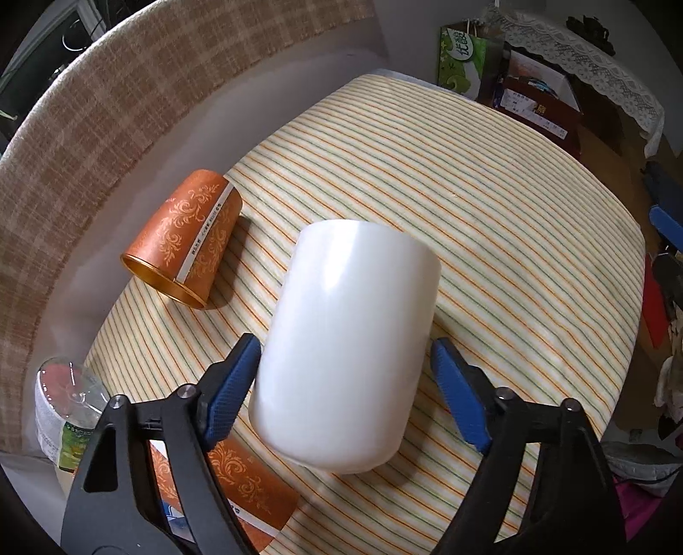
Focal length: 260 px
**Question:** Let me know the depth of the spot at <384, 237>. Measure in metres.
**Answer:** around 0.095 metres

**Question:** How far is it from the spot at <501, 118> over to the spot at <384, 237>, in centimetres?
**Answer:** around 24.6 centimetres

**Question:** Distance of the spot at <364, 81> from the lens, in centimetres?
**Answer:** around 26.4 centimetres

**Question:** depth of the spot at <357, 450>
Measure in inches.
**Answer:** around 2.9 inches

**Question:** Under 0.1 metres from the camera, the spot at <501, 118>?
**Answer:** no

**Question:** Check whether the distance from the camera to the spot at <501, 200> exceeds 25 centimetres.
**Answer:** no

